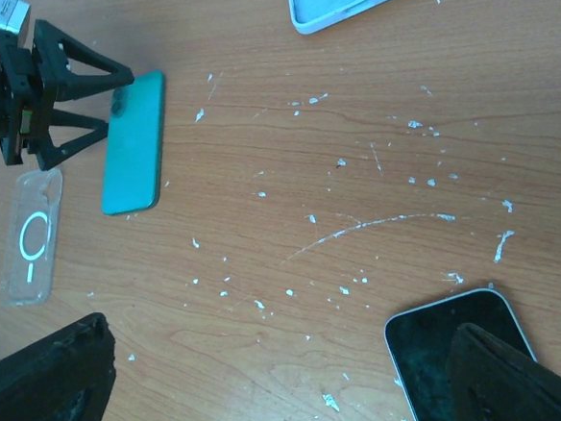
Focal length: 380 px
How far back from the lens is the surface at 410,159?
approximately 25.5 centimetres

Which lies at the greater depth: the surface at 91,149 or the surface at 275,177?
the surface at 91,149

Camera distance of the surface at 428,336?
approximately 21.9 centimetres

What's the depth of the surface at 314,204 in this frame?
approximately 27.9 centimetres

